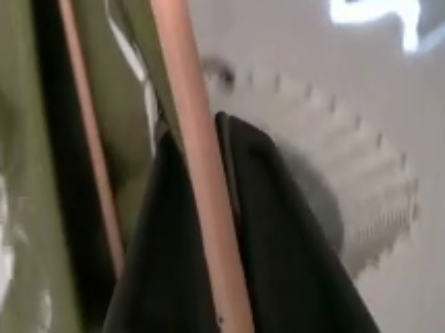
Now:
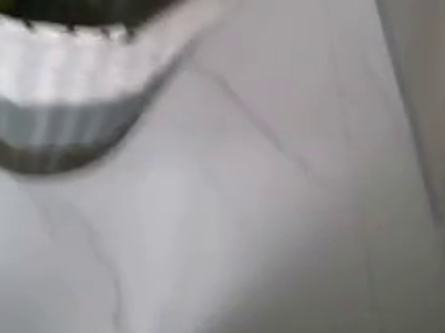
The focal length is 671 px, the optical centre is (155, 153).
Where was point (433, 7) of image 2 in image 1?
out of view
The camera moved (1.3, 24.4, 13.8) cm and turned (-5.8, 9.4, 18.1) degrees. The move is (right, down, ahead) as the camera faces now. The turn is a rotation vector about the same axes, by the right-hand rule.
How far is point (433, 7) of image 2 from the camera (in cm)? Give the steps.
Match in image 1: out of view, so can't triangulate
Depth ≈ 128.7 cm
